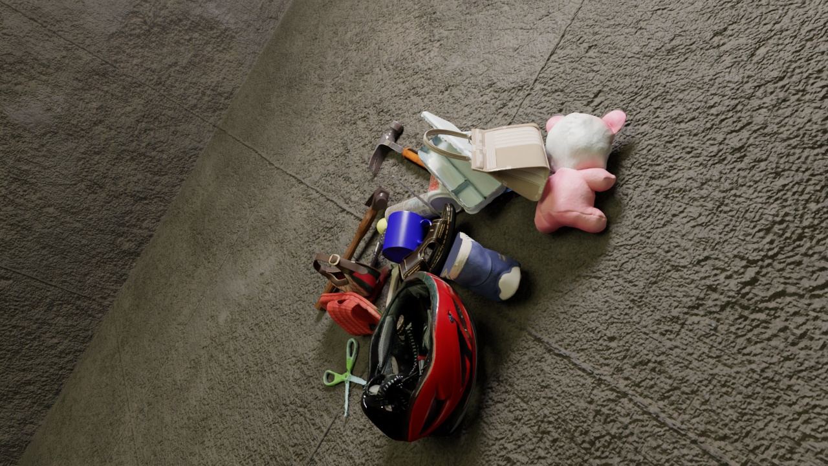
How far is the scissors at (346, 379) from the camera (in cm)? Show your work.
Opposite edges: (354, 338), (344, 417)
Actual size parallel to the image plane ≈ 16.3 cm
Apparent size = √((354 - 344)² + (417 - 338)²) = 80 px
Focal length ≈ 590 px
Distance = focal length × actual size / apparent size = 590 × 16.3 / 80 = 120.2 cm
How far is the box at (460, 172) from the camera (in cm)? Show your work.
Opposite edges: (421, 112), (488, 204)
Actual size parallel to the image plane ≈ 20.9 cm
Apparent size = √((488 - 421)² + (204 - 112)²) = 114 px
Distance = focal length × actual size / apparent size = 590 × 20.9 / 114 = 108.2 cm
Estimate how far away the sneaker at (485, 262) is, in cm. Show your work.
Opposite edges: (449, 253), (519, 285)
Actual size parallel to the image plane ≈ 13.3 cm
Apparent size = √((519 - 449)² + (285 - 253)²) = 77 px
Distance = focal length × actual size / apparent size = 590 × 13.3 / 77 = 101.9 cm
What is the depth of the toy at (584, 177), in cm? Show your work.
Opposite edges: (587, 114), (573, 227)
Actual size parallel to the image plane ≈ 18.3 cm
Apparent size = √((587 - 573)² + (227 - 114)²) = 114 px
Distance = focal length × actual size / apparent size = 590 × 18.3 / 114 = 94.7 cm
